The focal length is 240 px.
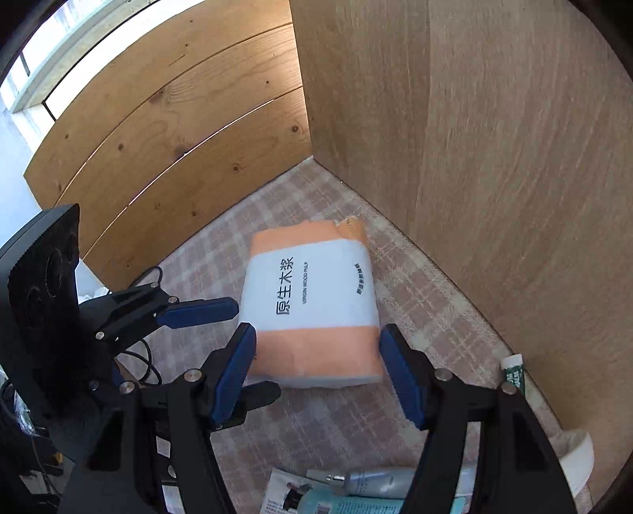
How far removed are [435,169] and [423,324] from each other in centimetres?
10.4

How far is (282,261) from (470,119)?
0.423ft

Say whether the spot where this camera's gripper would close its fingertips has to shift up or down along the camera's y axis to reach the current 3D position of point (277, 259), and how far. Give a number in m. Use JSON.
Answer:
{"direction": "up", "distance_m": 0.039}

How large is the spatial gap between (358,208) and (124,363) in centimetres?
34.4

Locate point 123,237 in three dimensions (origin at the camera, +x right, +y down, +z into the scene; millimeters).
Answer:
(-245, -33, 234)

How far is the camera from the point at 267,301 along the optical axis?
136mm

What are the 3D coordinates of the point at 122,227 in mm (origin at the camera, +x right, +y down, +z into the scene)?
(-242, -44, 227)

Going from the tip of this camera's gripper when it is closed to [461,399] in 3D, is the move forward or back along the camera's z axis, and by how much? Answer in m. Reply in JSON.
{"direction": "back", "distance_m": 0.070}

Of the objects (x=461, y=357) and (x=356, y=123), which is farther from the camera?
(x=356, y=123)

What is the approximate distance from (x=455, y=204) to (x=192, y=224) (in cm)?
27.4

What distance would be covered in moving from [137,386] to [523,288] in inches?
6.71

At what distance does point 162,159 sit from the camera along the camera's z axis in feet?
0.69

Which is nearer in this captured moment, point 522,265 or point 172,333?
point 522,265

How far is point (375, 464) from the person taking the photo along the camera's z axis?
11.4cm

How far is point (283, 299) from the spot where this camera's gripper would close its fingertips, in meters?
0.03

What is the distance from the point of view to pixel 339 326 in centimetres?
12.0

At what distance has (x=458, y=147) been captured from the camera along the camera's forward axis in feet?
0.30

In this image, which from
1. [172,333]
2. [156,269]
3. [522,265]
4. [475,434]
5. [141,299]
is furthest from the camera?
[156,269]

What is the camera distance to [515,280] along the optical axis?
90 millimetres

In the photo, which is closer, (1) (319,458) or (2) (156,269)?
(1) (319,458)

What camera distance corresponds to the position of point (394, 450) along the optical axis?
0.382 feet

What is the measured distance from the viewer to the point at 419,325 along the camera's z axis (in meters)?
0.16

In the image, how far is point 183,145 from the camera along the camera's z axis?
0.700 ft

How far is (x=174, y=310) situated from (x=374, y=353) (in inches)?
5.36

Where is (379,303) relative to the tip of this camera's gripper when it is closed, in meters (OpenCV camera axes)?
(0.046, -0.006, 0.047)

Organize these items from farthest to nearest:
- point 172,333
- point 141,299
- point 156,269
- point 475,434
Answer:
point 156,269, point 172,333, point 141,299, point 475,434

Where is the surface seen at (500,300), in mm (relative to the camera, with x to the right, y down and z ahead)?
(100, 20, 104)
